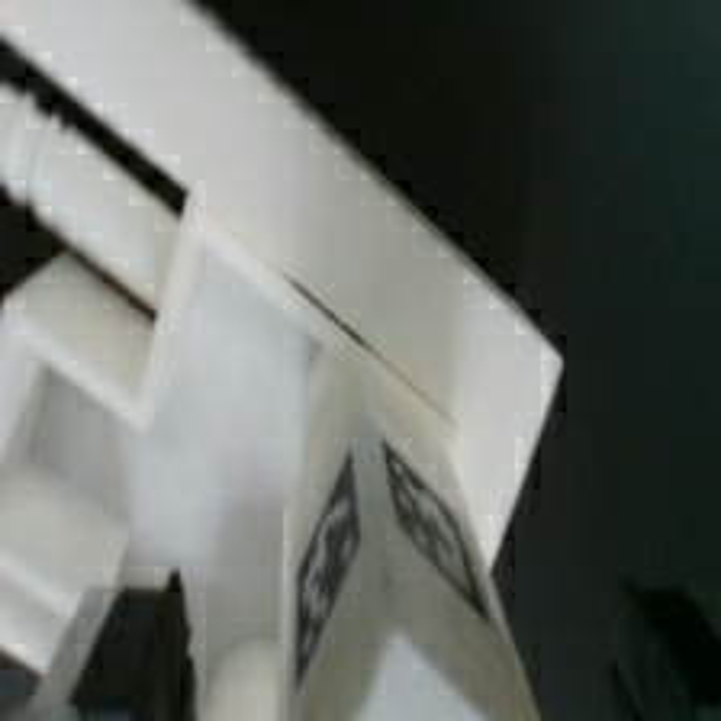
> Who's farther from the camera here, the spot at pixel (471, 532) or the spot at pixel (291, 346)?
the spot at pixel (291, 346)
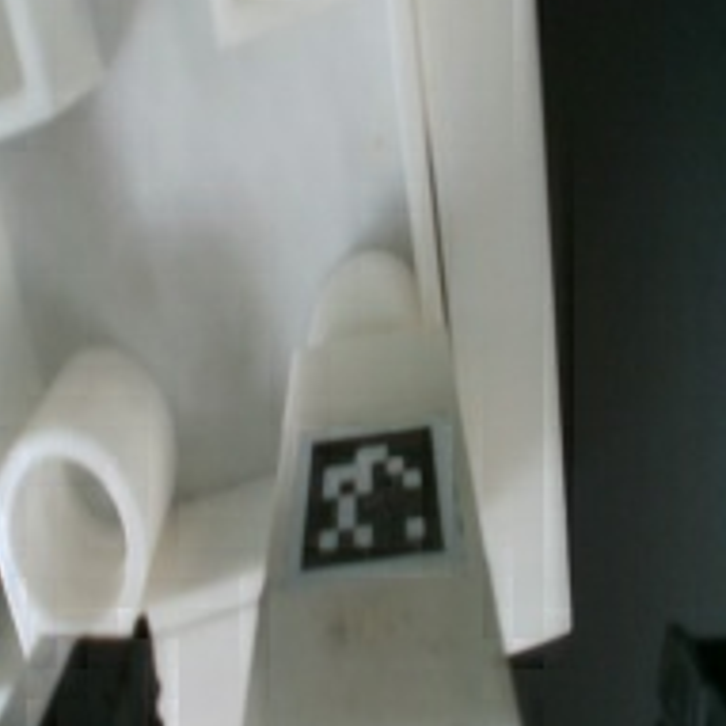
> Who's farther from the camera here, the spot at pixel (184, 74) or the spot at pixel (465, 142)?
the spot at pixel (184, 74)
